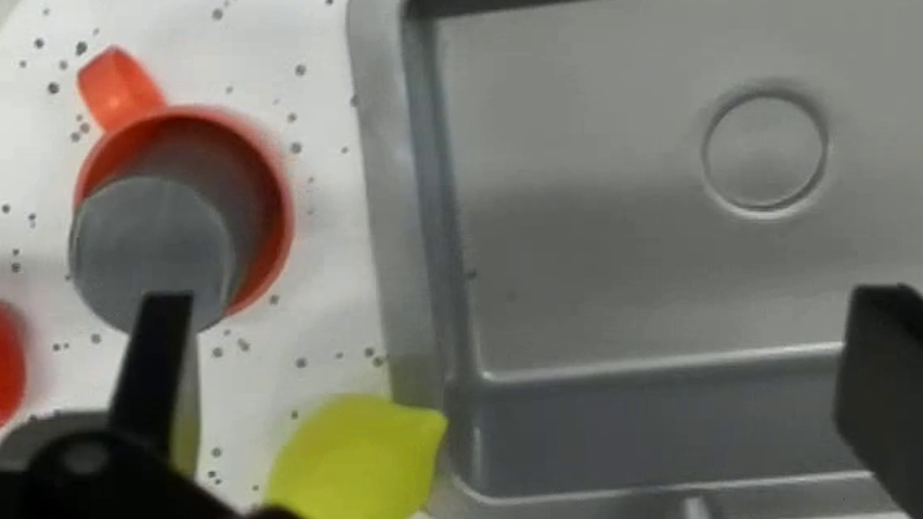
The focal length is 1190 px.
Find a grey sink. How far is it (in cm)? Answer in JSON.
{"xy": [586, 266], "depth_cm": 41.5}
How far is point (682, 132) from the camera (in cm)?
40.0
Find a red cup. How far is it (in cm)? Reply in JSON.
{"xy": [121, 83], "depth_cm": 33.0}
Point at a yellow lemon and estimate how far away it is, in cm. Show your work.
Location: (357, 466)
Edges: (285, 442), (430, 490)
Span in the image = sqrt((430 - 285)**2 + (490 - 442)**2) = 153 px
Physical span ~ 4.3 cm
Distance = focal length * physical span / span in the image = 1190 * 4.3 / 153 = 33.4 cm
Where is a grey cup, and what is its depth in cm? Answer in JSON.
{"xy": [152, 239], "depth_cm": 28.4}
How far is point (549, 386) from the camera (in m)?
0.42
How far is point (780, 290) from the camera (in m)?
0.41
